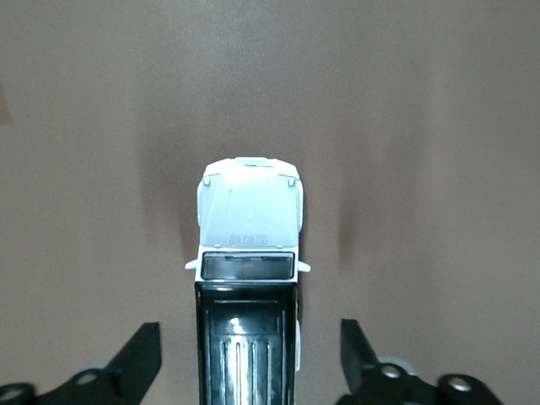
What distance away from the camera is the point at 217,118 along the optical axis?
6.76 inches

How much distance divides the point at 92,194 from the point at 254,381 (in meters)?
0.13

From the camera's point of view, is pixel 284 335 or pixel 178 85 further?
pixel 178 85

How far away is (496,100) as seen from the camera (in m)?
0.17

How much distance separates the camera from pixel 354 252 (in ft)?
0.60

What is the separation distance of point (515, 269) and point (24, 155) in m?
0.28

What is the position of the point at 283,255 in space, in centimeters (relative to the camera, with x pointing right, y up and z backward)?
(0.5, -2.2, -14.6)

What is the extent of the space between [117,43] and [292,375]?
18.2 cm

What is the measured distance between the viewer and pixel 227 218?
0.488 ft

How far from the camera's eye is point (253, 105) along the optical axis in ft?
0.56

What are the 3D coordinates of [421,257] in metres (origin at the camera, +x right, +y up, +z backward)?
(0.084, -0.029, -0.184)

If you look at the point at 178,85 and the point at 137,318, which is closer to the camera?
the point at 178,85

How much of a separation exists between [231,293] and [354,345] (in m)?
0.05

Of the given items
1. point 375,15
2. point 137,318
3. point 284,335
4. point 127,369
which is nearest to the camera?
point 127,369

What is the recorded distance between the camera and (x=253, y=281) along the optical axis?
0.451 feet

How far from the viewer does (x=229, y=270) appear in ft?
0.46

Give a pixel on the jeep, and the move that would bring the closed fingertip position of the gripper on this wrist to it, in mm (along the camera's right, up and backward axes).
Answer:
(248, 278), offset (0, 32, 26)

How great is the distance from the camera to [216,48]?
0.545 feet
